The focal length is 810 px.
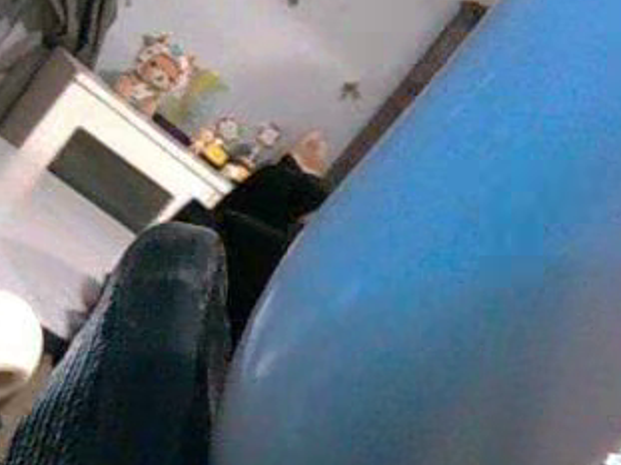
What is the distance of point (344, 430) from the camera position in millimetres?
71

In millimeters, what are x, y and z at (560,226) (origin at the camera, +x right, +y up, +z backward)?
(21, 1, -72)

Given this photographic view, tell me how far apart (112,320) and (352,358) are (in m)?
0.022

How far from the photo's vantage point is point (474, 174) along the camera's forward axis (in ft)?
0.241

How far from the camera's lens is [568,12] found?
0.239 feet

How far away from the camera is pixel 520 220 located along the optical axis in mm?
72

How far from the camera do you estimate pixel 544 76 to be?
7.2cm

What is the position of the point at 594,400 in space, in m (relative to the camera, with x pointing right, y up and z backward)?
(0.025, -0.015, -0.076)

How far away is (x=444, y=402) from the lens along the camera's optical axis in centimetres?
7.4

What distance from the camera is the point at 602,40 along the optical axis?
7.1cm

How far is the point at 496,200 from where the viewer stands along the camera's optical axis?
73 mm

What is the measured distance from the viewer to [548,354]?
0.074m

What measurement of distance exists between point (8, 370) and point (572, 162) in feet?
0.480

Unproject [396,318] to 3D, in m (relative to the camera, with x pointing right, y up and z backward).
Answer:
(0.007, -0.008, -0.074)
